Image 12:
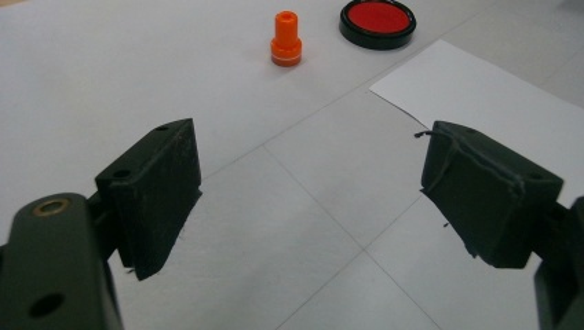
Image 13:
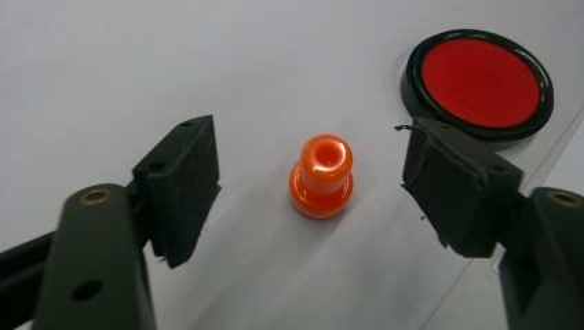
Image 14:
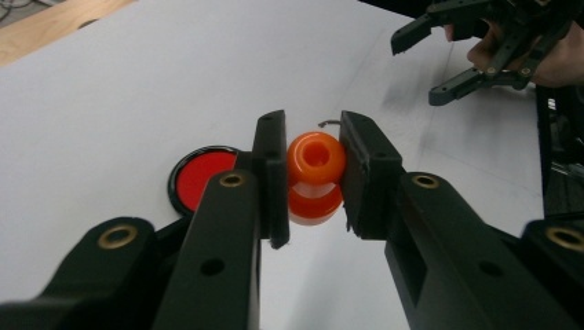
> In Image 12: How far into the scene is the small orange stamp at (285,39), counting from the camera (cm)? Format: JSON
{"result_cm": 23.2}
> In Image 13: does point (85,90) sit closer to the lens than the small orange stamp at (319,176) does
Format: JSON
{"result": false}
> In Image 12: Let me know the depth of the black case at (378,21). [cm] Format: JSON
{"result_cm": 26.7}
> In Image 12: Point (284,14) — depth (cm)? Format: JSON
{"result_cm": 22.8}
